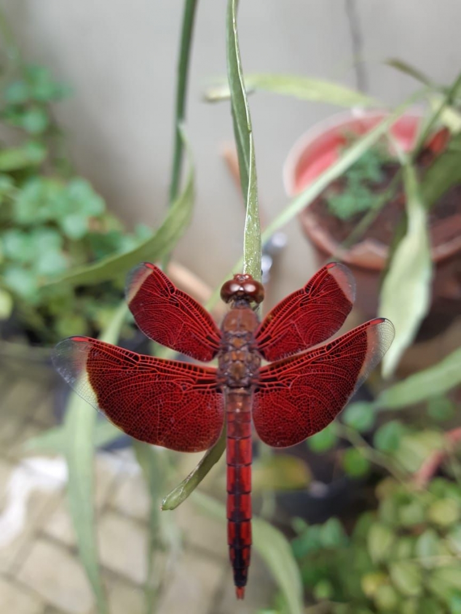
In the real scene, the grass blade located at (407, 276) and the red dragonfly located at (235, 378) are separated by 3 in, point to point.
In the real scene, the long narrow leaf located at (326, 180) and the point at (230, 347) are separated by 2 in, point to point.
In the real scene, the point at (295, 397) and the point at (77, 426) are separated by 3 in, point to point.
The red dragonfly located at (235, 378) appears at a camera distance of 7 in.
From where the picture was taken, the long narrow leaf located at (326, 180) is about 8 in away.
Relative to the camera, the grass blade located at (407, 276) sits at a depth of 8 in.
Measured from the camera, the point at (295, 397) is 7 in away.
